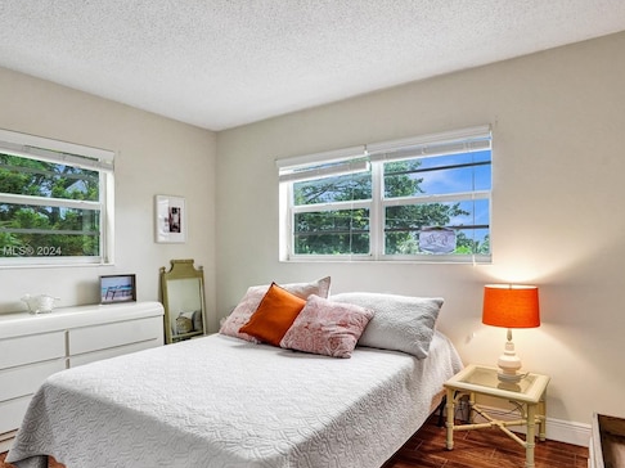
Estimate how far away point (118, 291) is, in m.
3.416
